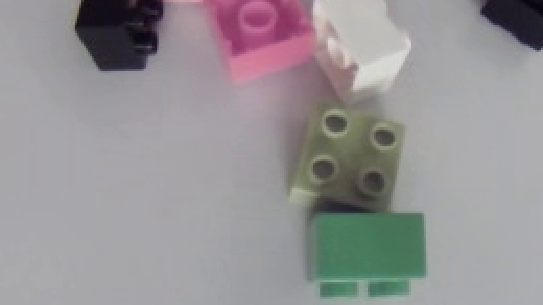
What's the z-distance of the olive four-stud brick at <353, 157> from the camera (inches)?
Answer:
5.9 in, roughly.
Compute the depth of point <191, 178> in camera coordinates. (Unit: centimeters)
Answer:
Approximately 16.6 cm.
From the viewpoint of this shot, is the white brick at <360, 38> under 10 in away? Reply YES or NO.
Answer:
YES
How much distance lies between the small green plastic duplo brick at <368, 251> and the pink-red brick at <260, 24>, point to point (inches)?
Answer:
Roughly 3.5 in.
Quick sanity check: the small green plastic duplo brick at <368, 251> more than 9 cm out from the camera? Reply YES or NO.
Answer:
YES
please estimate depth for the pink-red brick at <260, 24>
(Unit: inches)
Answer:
Roughly 6.5 in.
